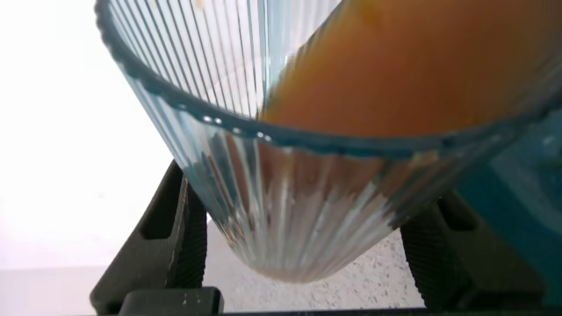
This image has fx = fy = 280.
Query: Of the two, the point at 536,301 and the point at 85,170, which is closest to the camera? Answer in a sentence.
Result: The point at 536,301 is nearer.
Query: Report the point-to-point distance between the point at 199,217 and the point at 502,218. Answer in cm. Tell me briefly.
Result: Around 18.6cm.
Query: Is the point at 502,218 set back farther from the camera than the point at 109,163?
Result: no
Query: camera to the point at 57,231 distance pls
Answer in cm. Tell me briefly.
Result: Estimated at 67.6cm.
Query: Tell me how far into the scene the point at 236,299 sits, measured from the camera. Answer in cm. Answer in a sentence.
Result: It's 52.1cm away.
